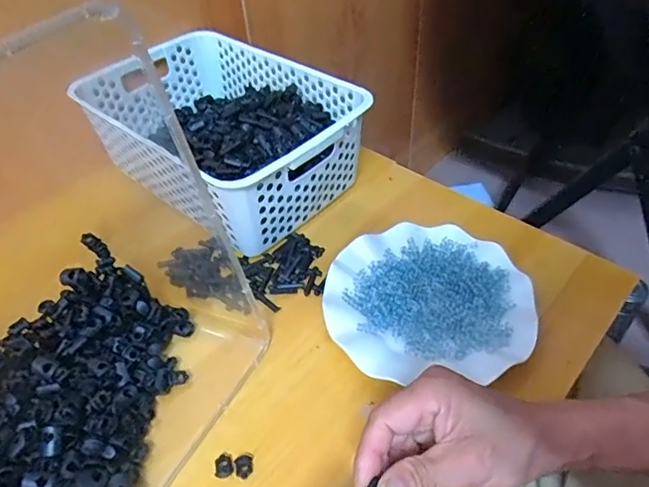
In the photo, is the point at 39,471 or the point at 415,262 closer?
the point at 39,471

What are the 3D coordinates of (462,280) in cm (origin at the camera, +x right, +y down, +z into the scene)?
(13.0, 3.5, 47.5)

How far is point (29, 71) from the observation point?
590 mm

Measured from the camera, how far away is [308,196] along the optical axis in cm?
53.2

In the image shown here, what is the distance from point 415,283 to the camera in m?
0.472

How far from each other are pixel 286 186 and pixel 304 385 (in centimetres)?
18.8

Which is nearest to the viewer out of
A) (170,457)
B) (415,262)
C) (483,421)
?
(483,421)

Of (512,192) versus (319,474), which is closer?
(319,474)

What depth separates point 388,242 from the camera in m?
0.515

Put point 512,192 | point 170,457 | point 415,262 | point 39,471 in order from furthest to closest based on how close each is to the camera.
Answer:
point 512,192, point 415,262, point 170,457, point 39,471

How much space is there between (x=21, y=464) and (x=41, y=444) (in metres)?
0.017

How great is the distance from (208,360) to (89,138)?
35.5 centimetres

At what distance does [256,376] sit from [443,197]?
0.305 metres

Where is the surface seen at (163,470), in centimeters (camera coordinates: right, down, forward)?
(-12.3, 17.4, 38.7)

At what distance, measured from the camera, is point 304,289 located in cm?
50.3

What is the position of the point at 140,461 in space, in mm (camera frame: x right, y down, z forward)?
(-139, 164, 382)

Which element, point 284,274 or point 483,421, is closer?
point 483,421

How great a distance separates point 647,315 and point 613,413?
0.857 m

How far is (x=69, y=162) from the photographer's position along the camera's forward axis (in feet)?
2.095

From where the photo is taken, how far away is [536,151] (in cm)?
137.0

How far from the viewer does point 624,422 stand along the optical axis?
1.027 feet

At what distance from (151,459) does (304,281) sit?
207mm

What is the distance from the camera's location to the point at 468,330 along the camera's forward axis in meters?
0.442
